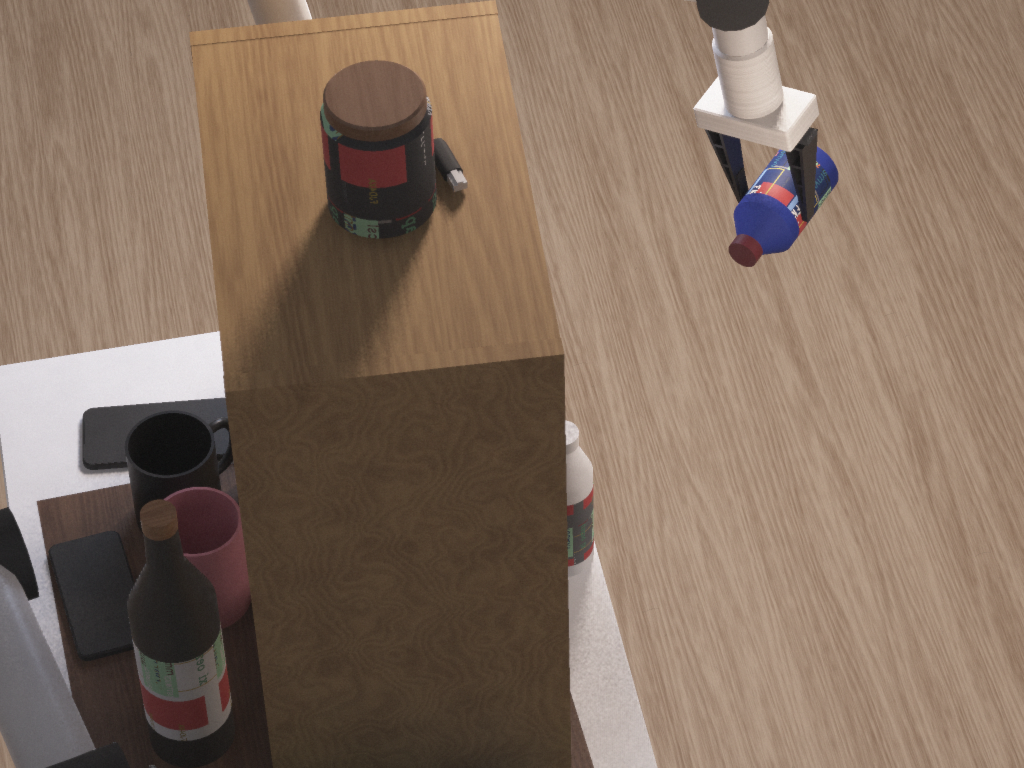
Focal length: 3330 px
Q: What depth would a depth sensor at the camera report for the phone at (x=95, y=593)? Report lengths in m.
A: ~3.06 m
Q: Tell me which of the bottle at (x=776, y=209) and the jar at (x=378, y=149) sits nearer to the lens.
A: the jar
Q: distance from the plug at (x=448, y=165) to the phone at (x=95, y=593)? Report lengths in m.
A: ~0.66 m
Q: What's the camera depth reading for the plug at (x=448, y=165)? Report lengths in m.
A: ~2.62 m
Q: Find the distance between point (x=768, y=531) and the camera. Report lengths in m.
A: ~3.93 m
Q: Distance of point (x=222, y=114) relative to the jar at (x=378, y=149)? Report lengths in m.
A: ~0.22 m
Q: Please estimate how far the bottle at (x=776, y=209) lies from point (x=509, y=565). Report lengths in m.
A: ~0.61 m
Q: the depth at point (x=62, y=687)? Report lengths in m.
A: ~2.53 m
